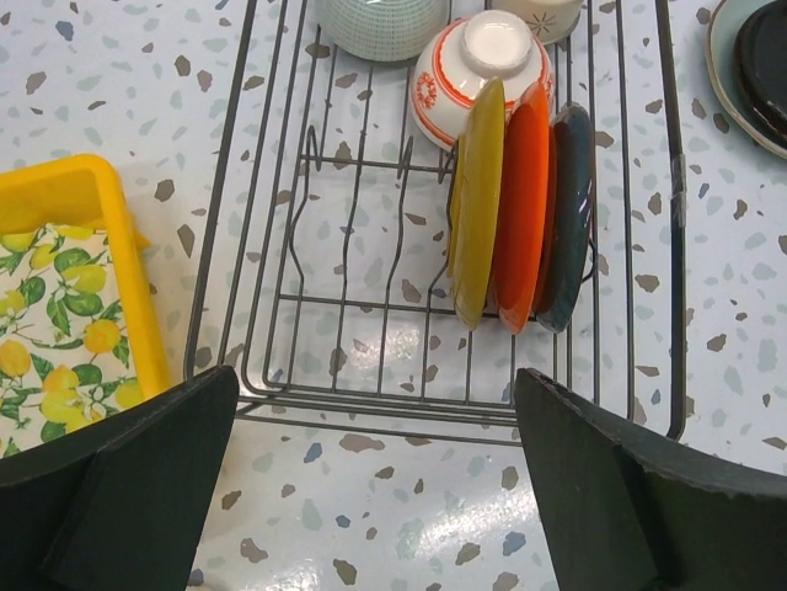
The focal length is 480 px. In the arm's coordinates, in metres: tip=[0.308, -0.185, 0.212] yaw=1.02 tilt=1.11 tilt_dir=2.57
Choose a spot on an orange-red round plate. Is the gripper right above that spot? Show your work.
Orange-red round plate: pixel (525, 156)
Going straight down, the gripper lands at: (375, 407)
Gap right in the picture ≈ 0.073 m
Gap up in the picture ≈ 0.114 m
Picture right, in the arm's axes = (cos(yaw), sin(yaw)) = (cos(1.02), sin(1.02)) = (0.523, 0.852)
Picture up, in the arm's axes = (-sin(yaw), cos(yaw)) = (-0.852, 0.523)
Move = gap right · picture right + gap up · picture up = 0.073 · (0.523, 0.852) + 0.114 · (-0.852, 0.523) = (-0.059, 0.122) m
Goal = tip + move = (0.308, -0.185) + (-0.059, 0.122) = (0.249, -0.063) m
Length of the move = √((-0.059)² + 0.122²) = 0.136 m
Lined up (within 0.02 m)? 0.136 ≥ 0.02, so no
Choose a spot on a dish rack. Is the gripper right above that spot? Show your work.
Dish rack: pixel (324, 288)
Going straight down, the gripper lands at: (375, 407)
Gap right in the picture ≈ -0.039 m
Gap up in the picture ≈ 0.087 m
Picture right, in the arm's axes = (cos(yaw), sin(yaw)) = (cos(1.02), sin(1.02)) = (0.523, 0.852)
Picture up, in the arm's axes = (-sin(yaw), cos(yaw)) = (-0.852, 0.523)
Move = gap right · picture right + gap up · picture up = -0.039 · (0.523, 0.852) + 0.087 · (-0.852, 0.523) = (-0.095, 0.012) m
Goal = tip + move = (0.308, -0.185) + (-0.095, 0.012) = (0.213, -0.173) m
Length of the move = √((-0.095)² + 0.012²) = 0.096 m
Lined up (within 0.02 m)? 0.096 ≥ 0.02, so no
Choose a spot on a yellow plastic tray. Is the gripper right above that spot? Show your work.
Yellow plastic tray: pixel (78, 190)
Going straight down, the gripper lands at: (375, 407)
Gap right in the picture ≈ -0.202 m
Gap up in the picture ≈ 0.139 m
Picture right, in the arm's axes = (cos(yaw), sin(yaw)) = (cos(1.02), sin(1.02)) = (0.523, 0.852)
Picture up, in the arm's axes = (-sin(yaw), cos(yaw)) = (-0.852, 0.523)
Move = gap right · picture right + gap up · picture up = -0.202 · (0.523, 0.852) + 0.139 · (-0.852, 0.523) = (-0.224, -0.099) m
Goal = tip + move = (0.308, -0.185) + (-0.224, -0.099) = (0.084, -0.284) m
Length of the move = √((-0.224)² + (-0.099)²) = 0.245 m
Lined up (within 0.02 m)? 0.245 ≥ 0.02, so no
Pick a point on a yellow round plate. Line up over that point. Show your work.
Yellow round plate: pixel (480, 165)
Going straight down, the gripper lands at: (375, 407)
Gap right in the picture ≈ 0.049 m
Gap up in the picture ≈ 0.108 m
Picture right, in the arm's axes = (cos(yaw), sin(yaw)) = (cos(1.02), sin(1.02)) = (0.523, 0.852)
Picture up, in the arm's axes = (-sin(yaw), cos(yaw)) = (-0.852, 0.523)
Move = gap right · picture right + gap up · picture up = 0.049 · (0.523, 0.852) + 0.108 · (-0.852, 0.523) = (-0.066, 0.098) m
Goal = tip + move = (0.308, -0.185) + (-0.066, 0.098) = (0.242, -0.087) m
Length of the move = √((-0.066)² + 0.098²) = 0.118 m
Lined up before moving (within 0.02 m)? 0.118 ≥ 0.02, so no
